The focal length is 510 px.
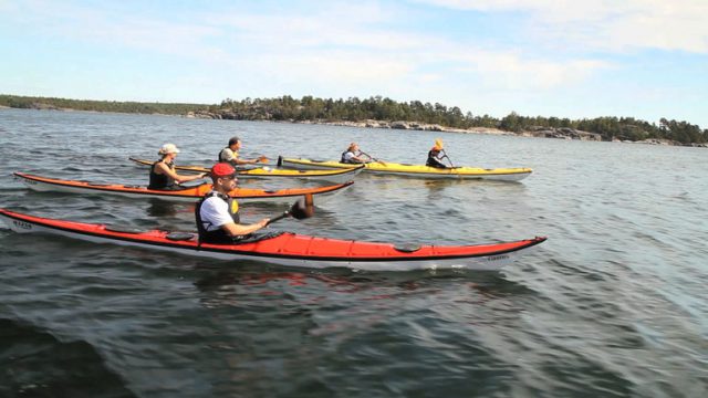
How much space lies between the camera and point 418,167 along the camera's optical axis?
2161 cm

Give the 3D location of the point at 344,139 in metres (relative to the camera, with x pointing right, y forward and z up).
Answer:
(-1.14, 62.47, 7.18)

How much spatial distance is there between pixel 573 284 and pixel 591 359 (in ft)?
9.41

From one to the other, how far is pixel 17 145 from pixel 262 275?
27102mm

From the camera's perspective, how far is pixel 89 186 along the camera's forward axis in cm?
1308

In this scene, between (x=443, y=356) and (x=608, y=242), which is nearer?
(x=443, y=356)

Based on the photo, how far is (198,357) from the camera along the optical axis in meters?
5.25

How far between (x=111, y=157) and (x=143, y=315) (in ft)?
70.5

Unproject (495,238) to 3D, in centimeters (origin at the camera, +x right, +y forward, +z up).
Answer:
(319, 1165, -89)

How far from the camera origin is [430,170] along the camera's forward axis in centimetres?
2130

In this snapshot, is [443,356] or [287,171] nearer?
[443,356]

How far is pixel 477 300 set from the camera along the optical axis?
24.2ft

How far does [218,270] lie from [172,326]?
1893 millimetres

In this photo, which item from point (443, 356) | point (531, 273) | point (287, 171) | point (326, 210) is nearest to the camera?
point (443, 356)

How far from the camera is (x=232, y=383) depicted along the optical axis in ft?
15.8

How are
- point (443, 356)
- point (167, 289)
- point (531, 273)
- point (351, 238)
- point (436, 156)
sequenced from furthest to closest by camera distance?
point (436, 156) → point (351, 238) → point (531, 273) → point (167, 289) → point (443, 356)

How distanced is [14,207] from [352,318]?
943 centimetres

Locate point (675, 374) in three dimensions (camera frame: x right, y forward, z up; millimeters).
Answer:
(3547, 5684, -1935)

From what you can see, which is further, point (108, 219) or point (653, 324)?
point (108, 219)

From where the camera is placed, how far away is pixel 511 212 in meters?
15.3

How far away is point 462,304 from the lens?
714cm

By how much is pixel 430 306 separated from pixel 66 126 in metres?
59.1

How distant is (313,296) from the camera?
7.02m
